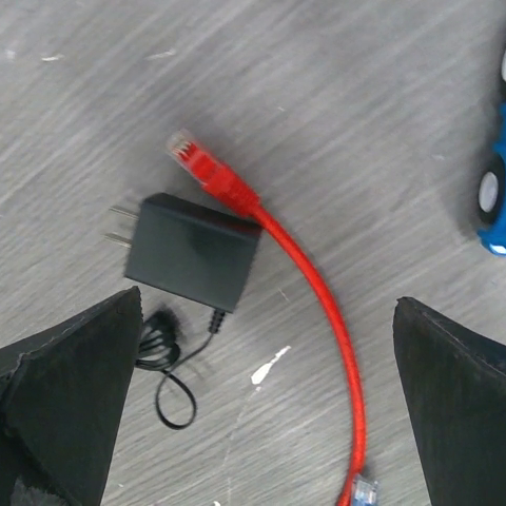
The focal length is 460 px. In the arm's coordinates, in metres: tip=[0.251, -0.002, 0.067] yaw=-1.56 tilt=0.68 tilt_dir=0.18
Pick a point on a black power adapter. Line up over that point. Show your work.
Black power adapter: at (193, 250)
Where the gripper would land: (281, 264)
Offset right in the image ≈ -0.033 m
Offset up in the image ≈ 0.011 m
Image right, in the arm's axes = (cos(yaw), sin(yaw)) = (cos(-1.56), sin(-1.56)) = (0.011, -1.000)
Image up, in the arm's axes = (-sin(yaw), cos(yaw)) = (1.000, 0.011)
Move = offset right * image right + offset up * image up = -0.033 * (0.011, -1.000) + 0.011 * (1.000, 0.011) = (0.011, 0.033) m
New position = tip + move = (0.251, -0.002) + (0.011, 0.033) = (0.262, 0.031) m
Length of the move = sqrt(0.011^2 + 0.033^2) = 0.035 m
Lined up before moving (within 0.02 m)? 0.035 >= 0.02, so no
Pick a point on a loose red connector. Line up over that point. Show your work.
Loose red connector: at (208, 170)
Where the gripper would land: (281, 264)
Offset right in the image ≈ -0.030 m
Offset up in the image ≈ 0.042 m
Image right, in the arm's axes = (cos(yaw), sin(yaw)) = (cos(-1.56), sin(-1.56)) = (0.011, -1.000)
Image up, in the arm's axes = (-sin(yaw), cos(yaw)) = (1.000, 0.011)
Move = offset right * image right + offset up * image up = -0.030 * (0.011, -1.000) + 0.042 * (1.000, 0.011) = (0.042, 0.030) m
New position = tip + move = (0.251, -0.002) + (0.042, 0.030) = (0.293, 0.028) m
Length of the move = sqrt(0.042^2 + 0.030^2) = 0.052 m
Lined up before moving (within 0.02 m)? 0.052 >= 0.02, so no
